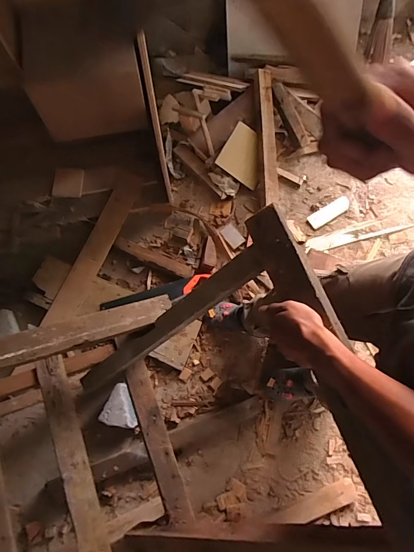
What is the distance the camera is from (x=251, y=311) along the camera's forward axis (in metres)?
1.145

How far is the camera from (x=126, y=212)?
1395mm

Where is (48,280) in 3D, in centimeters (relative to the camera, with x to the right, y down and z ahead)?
(-59.9, 1.8, 128.2)

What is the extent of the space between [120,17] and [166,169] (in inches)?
22.31

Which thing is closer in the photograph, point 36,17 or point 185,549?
point 185,549

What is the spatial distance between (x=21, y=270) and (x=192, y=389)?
2.653 ft

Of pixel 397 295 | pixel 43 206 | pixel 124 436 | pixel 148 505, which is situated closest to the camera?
pixel 397 295

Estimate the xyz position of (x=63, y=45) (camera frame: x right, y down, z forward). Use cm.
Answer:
(-55.2, -88.2, 130.4)

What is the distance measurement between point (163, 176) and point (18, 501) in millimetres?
1260

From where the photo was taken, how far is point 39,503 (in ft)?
3.502

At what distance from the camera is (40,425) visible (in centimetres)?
120.1

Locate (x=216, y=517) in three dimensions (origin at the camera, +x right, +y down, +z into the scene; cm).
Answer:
(3.0, 77.1, 108.5)

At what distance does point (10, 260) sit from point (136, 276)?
494 mm

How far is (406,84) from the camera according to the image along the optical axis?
20.9 cm

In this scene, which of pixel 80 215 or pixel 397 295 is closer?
pixel 397 295

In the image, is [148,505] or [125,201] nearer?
[148,505]

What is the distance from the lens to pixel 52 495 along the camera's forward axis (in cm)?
109.3

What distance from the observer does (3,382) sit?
768mm

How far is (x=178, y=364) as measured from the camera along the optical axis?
1215mm

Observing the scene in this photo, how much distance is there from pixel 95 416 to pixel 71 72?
4.374 ft

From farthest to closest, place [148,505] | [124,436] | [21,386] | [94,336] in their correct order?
[124,436] > [148,505] > [21,386] > [94,336]

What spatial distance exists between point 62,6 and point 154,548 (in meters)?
1.675

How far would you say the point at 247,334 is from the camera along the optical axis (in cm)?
124.2
